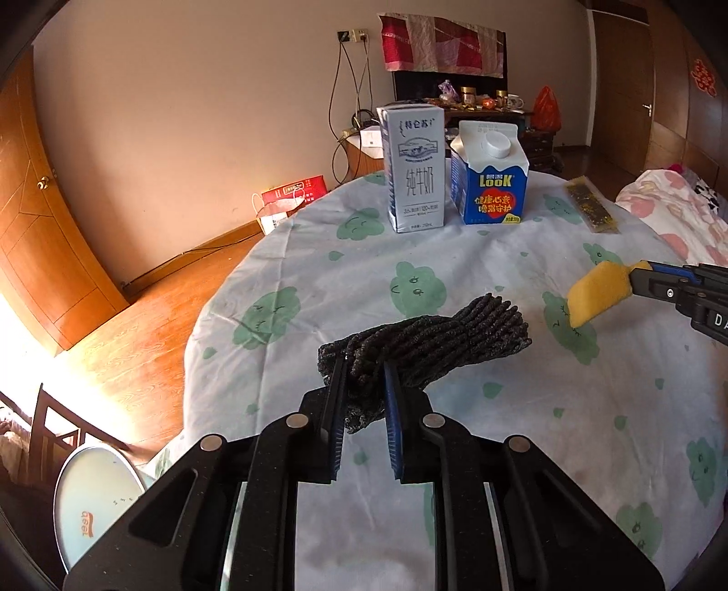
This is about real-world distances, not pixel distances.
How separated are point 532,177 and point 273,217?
3.496 ft

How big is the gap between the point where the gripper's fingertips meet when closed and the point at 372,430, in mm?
47

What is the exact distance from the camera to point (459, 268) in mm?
237

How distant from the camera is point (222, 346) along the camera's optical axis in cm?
20.1

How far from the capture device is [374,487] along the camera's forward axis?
0.127 m

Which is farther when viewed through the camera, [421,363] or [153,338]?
[153,338]

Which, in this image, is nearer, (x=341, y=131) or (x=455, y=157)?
(x=455, y=157)

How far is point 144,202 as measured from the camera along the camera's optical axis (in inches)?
43.67

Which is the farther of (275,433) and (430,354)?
(430,354)

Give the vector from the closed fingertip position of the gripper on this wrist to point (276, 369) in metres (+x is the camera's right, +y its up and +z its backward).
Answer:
(-0.060, -0.014, -0.053)

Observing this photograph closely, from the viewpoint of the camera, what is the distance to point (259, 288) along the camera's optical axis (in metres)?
0.243

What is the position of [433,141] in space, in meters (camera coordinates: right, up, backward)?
(0.063, 0.144, -0.222)

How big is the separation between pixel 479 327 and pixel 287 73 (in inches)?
61.01

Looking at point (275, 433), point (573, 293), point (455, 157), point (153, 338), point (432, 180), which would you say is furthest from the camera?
point (153, 338)

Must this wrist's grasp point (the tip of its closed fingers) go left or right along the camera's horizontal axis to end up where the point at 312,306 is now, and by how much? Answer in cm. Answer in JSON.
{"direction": "left", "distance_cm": 4.1}

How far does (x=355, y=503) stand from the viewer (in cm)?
12.0

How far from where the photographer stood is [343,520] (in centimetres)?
11.2

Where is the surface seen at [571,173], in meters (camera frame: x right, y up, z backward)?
(1.873, 1.130, -1.838)

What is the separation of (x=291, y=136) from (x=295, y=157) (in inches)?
5.09

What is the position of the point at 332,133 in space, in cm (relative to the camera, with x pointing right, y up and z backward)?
(-18.0, 93.0, -137.9)

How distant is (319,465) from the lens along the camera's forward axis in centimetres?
6.2

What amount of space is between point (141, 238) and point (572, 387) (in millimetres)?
1821

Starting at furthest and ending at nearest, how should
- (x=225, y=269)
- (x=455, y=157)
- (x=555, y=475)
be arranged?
(x=225, y=269) > (x=455, y=157) > (x=555, y=475)

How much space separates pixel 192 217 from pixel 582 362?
1697 mm

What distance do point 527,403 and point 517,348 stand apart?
0.042m

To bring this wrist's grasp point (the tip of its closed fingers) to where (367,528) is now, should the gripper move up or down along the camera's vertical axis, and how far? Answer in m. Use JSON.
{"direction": "down", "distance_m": 0.083}

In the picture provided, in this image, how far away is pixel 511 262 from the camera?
0.770 ft
